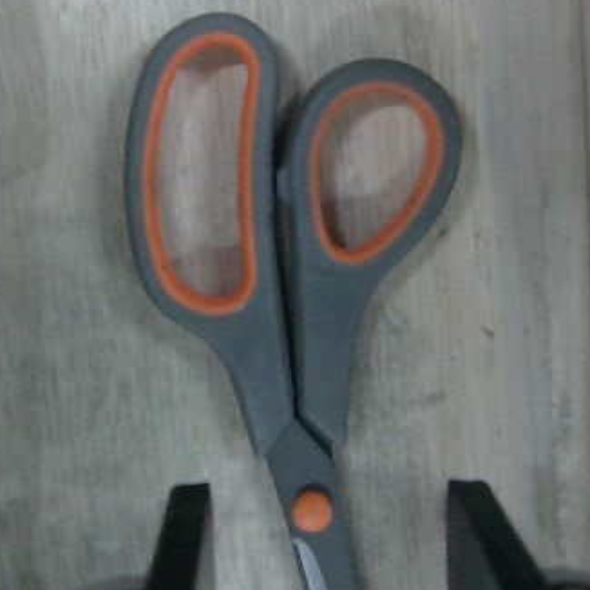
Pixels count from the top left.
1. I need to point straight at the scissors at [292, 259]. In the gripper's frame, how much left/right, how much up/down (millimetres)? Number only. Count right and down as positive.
-6, -46
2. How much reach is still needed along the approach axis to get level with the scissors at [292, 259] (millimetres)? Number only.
41
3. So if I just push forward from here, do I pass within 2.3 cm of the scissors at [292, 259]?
No
